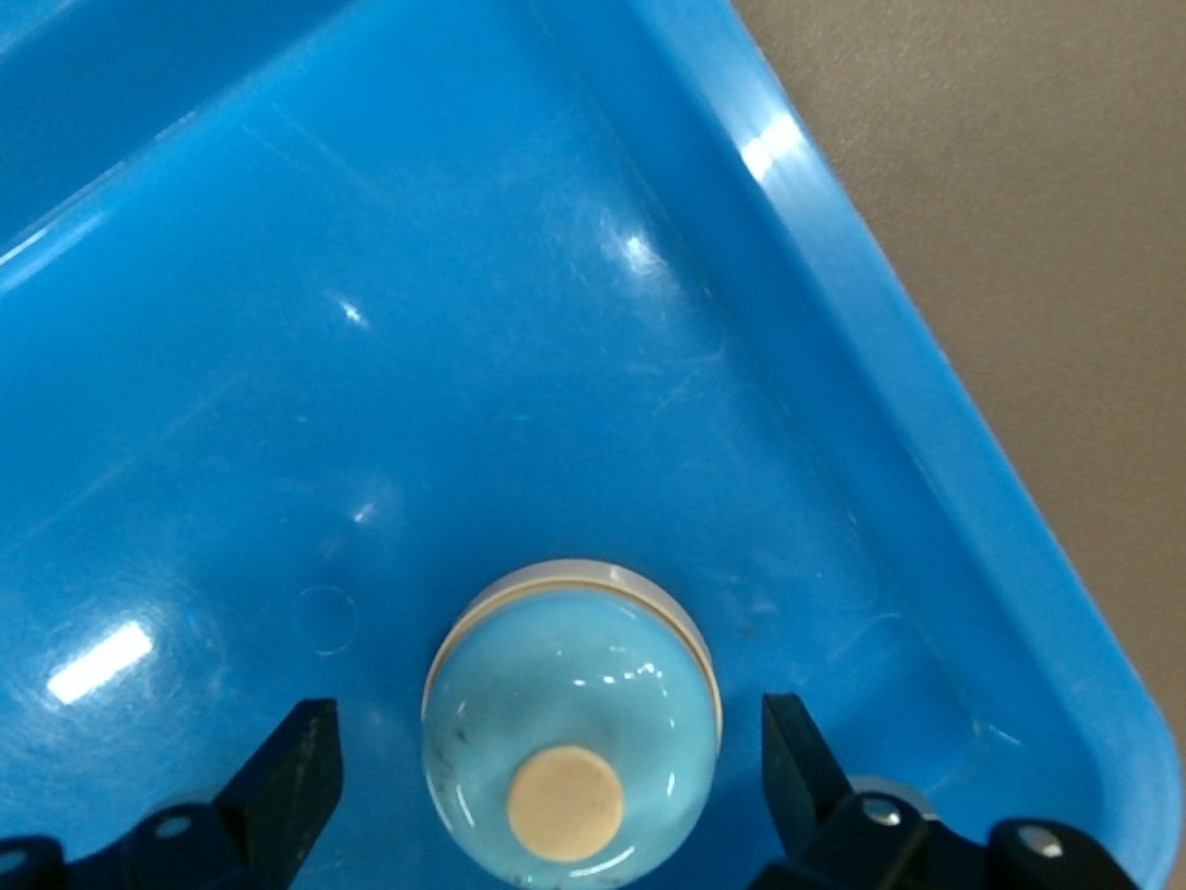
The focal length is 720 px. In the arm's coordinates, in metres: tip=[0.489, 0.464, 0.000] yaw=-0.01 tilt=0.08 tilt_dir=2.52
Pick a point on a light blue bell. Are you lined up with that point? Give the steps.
Light blue bell: at (571, 724)
Spot straight below the gripper: (550, 709)
Error right in the image ≈ 0.009 m
Error up in the image ≈ 0.013 m, after correcting for the viewing angle (in raw pixels, the point is below the landing spot)
Image right, in the arm's axes = (cos(yaw), sin(yaw)) = (cos(-0.01), sin(-0.01)) = (1.000, -0.010)
Image up, in the arm's axes = (-sin(yaw), cos(yaw)) = (0.010, 1.000)
Move = error right · image right + error up · image up = 0.009 · (1.000, -0.010) + 0.013 · (0.010, 1.000) = (0.009, 0.013) m
Target = tip + move = (0.489, 0.464) + (0.009, 0.013) = (0.498, 0.477) m
Distance to move = √(0.009² + 0.013²) = 0.016 m
Lined up (within 0.02 m)? 0.016 < 0.02, so yes
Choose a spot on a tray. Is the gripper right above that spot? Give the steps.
Tray: at (890, 427)
Spot straight below the gripper: (550, 709)
Error right in the image ≈ 0.066 m
Error up in the image ≈ 0.065 m
Image right, in the arm's axes = (cos(yaw), sin(yaw)) = (cos(-0.01), sin(-0.01)) = (1.000, -0.010)
Image up, in the arm's axes = (-sin(yaw), cos(yaw)) = (0.010, 1.000)
Move = error right · image right + error up · image up = 0.066 · (1.000, -0.010) + 0.065 · (0.010, 1.000) = (0.067, 0.064) m
Target = tip + move = (0.489, 0.464) + (0.067, 0.064) = (0.556, 0.528) m
Distance to move = √(0.067² + 0.064²) = 0.093 m
Lined up (within 0.02 m)? 0.093 ≥ 0.02, so no
